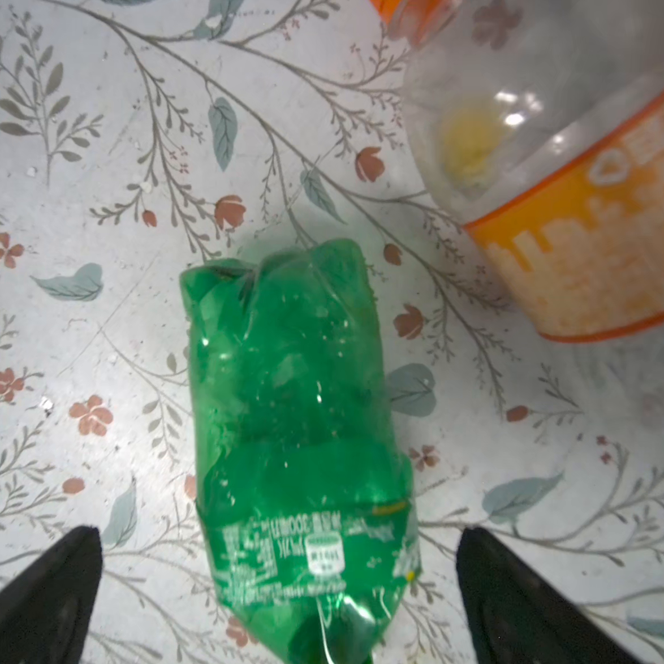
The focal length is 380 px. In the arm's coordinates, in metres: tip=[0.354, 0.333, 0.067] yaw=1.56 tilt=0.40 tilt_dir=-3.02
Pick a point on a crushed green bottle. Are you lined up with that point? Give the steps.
Crushed green bottle: pixel (286, 412)
Spot straight below the gripper: (278, 519)
Offset right in the picture ≈ 0.002 m
Offset up in the picture ≈ 0.029 m
Picture right, in the arm's axes = (cos(yaw), sin(yaw)) = (cos(1.56), sin(1.56)) = (0.011, 1.000)
Picture up, in the arm's axes = (-sin(yaw), cos(yaw)) = (-1.000, 0.011)
Move = offset right × picture right + offset up × picture up = 0.002 × (0.011, 1.000) + 0.029 × (-1.000, 0.011) = (-0.029, 0.002) m
Target = tip + move = (0.354, 0.333) + (-0.029, 0.002) = (0.325, 0.335) m
Length of the move = √((-0.029)² + 0.002²) = 0.029 m
Lined up (within 0.02 m)? 0.029 ≥ 0.02, so no
